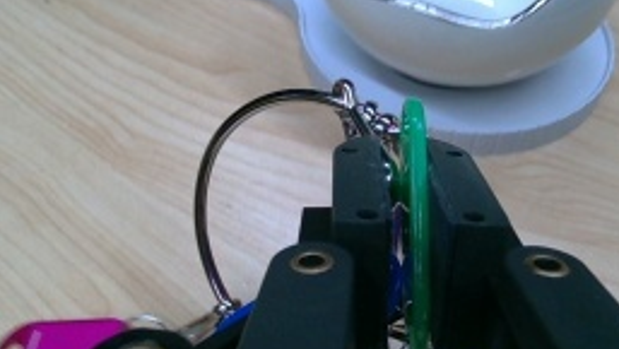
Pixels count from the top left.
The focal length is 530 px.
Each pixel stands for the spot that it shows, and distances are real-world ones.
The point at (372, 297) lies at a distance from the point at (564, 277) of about 27 mm.
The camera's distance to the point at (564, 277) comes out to 66 mm.
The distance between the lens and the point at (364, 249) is 78 mm.
